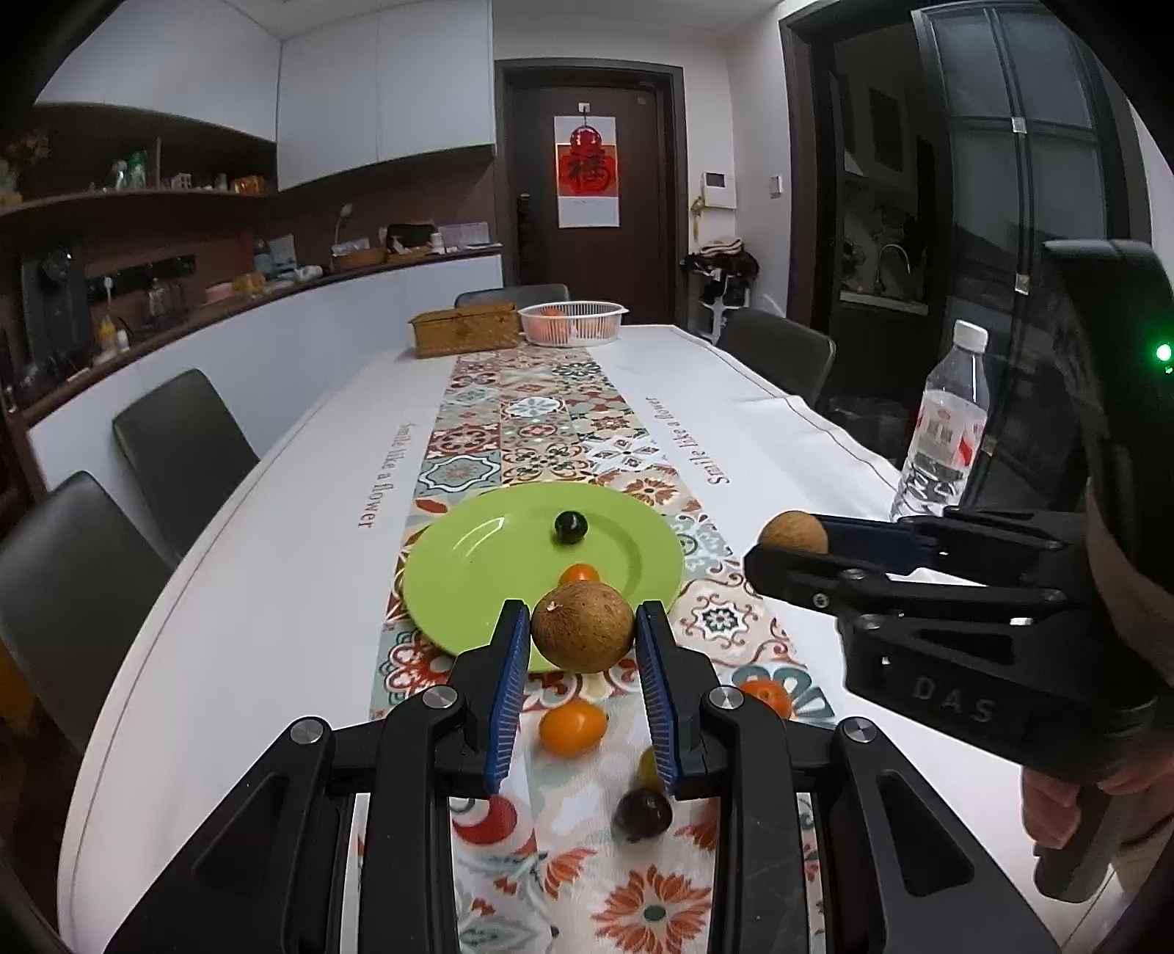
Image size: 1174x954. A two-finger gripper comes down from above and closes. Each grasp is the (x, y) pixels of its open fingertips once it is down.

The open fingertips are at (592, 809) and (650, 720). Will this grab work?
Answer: No

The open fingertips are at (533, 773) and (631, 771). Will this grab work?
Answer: No

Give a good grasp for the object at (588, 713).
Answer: [[527, 740], [621, 735]]

